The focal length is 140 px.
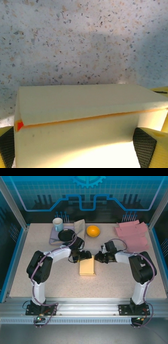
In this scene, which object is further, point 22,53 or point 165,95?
point 165,95

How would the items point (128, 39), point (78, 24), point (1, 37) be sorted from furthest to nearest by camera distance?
point (128, 39), point (78, 24), point (1, 37)

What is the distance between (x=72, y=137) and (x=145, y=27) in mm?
138

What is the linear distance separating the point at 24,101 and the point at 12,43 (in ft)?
0.15

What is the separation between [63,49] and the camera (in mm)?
110

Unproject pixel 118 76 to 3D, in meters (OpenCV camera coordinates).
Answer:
(0.037, -0.008, 0.150)

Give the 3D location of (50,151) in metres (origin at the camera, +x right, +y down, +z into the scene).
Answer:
(-0.018, 0.036, 0.071)

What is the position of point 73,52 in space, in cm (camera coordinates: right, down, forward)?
(-0.9, -2.7, 11.5)

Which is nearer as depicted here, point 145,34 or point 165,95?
point 165,95

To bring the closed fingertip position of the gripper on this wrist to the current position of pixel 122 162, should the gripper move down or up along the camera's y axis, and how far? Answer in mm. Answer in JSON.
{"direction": "down", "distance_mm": 24}

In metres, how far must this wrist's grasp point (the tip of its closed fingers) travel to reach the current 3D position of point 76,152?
0.01

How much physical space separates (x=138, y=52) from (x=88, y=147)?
0.389 ft

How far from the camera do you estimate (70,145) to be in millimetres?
75

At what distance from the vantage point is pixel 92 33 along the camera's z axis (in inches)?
4.72

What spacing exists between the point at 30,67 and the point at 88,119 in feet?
0.20

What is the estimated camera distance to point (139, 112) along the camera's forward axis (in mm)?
88

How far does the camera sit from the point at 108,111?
0.08 metres

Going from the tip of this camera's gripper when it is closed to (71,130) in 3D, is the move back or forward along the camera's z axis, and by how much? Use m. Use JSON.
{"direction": "back", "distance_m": 0.022}

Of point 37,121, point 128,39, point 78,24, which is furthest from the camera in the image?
point 128,39

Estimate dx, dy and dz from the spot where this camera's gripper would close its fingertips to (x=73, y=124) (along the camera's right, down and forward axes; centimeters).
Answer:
(0.0, -1.3, -2.2)

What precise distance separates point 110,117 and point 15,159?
0.05 m

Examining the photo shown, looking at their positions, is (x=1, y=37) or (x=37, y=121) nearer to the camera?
(x=37, y=121)

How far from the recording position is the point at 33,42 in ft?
0.32

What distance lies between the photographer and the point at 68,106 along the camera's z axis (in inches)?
2.71

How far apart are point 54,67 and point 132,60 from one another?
3.53 inches

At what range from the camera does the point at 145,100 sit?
91 millimetres

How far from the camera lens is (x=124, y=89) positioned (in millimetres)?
113
